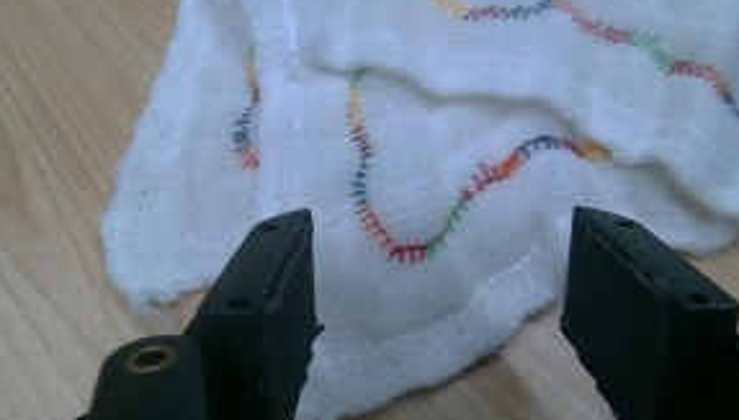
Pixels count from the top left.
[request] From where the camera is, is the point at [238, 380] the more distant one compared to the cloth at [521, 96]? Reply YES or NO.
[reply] NO
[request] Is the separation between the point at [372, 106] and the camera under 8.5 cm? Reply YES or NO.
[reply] NO
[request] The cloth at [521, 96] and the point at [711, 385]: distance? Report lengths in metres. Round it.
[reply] My estimate is 0.09 m.
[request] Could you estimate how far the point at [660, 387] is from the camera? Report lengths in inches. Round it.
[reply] I'd estimate 3 in.
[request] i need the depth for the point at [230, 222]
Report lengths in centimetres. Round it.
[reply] 14 cm, roughly.
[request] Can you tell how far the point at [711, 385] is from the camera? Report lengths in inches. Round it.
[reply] Approximately 3 in.
